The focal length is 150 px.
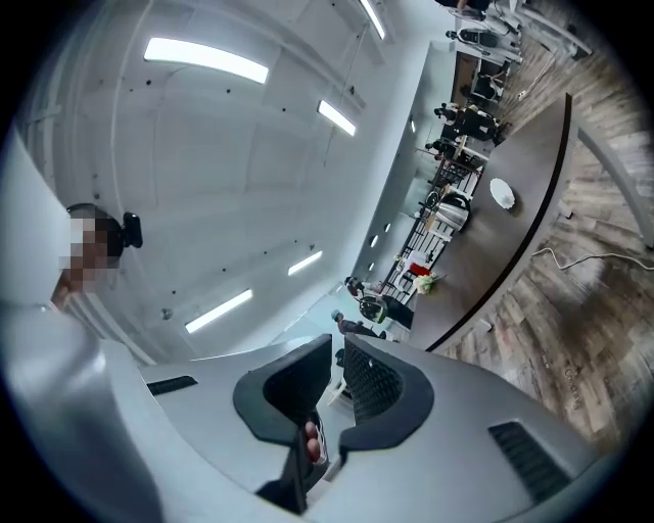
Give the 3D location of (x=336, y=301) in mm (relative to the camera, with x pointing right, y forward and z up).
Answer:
(76, 4251, -1151)

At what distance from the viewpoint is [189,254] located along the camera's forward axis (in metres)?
1.921

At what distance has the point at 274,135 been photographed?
6.896 feet

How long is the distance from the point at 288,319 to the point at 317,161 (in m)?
3.754

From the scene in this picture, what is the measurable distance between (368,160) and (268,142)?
2.459 m

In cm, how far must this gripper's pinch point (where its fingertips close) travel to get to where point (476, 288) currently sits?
52.8

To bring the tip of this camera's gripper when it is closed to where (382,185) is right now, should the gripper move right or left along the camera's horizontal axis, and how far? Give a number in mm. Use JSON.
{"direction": "right", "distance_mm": 1234}

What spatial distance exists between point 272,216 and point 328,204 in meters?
1.820

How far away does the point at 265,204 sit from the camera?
2807 millimetres

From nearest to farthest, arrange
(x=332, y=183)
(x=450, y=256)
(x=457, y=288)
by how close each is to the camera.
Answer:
(x=457, y=288) → (x=450, y=256) → (x=332, y=183)

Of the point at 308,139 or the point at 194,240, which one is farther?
the point at 308,139

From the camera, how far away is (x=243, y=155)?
1.923 metres

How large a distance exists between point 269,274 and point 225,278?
1.061 metres

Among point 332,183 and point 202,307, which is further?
point 332,183

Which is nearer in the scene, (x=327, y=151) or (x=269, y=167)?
(x=269, y=167)

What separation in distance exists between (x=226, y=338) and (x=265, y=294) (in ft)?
4.298

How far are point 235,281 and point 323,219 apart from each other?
2.948 m

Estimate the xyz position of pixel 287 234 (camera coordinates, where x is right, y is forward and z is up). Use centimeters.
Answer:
(-117.0, 379.2, 66.7)

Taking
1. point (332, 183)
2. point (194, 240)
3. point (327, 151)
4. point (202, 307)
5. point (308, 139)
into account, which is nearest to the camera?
point (194, 240)

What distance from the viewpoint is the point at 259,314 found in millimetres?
3295

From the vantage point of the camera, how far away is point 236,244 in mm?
2663

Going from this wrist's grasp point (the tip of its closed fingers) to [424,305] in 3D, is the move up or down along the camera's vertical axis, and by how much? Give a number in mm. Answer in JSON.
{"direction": "down", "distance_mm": 213}

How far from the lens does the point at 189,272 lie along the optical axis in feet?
6.587

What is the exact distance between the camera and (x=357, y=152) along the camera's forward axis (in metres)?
3.474

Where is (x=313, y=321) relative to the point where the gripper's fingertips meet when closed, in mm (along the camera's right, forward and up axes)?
(-496, 3483, -1413)

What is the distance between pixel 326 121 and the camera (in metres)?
2.670

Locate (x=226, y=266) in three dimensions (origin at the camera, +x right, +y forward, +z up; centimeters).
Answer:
(-207.8, 264.0, -10.3)
